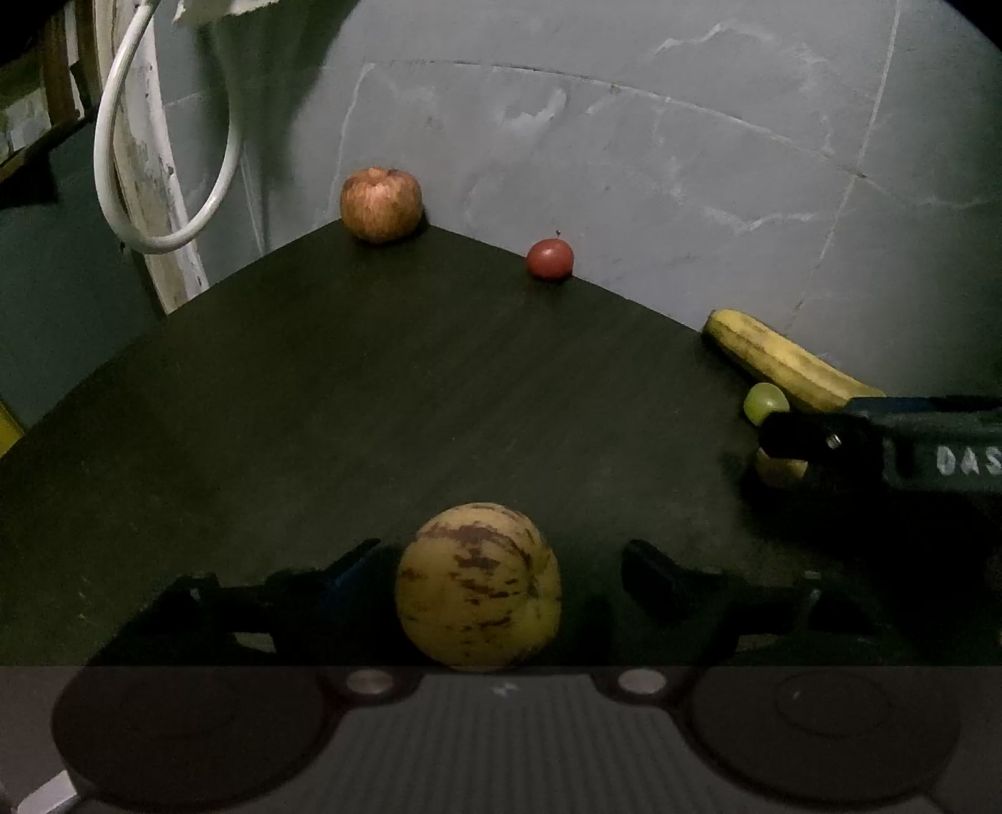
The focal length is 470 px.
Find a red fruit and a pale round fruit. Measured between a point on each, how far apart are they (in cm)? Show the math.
Red fruit: pixel (551, 258), depth ≈ 29.4 cm
Pale round fruit: pixel (478, 578), depth ≈ 11.8 cm
Gap in the image plane ≈ 15.8 cm
Depth gap = 29.4 − 11.8 = 17.6 cm
Total distance = √(gap in the image plane² + depth gap²) = √(15.8² + 17.6²) = 23.7 cm
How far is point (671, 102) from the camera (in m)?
0.20
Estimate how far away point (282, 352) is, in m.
0.24
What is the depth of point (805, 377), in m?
0.22
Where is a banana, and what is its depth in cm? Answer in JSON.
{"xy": [812, 386], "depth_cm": 22.2}
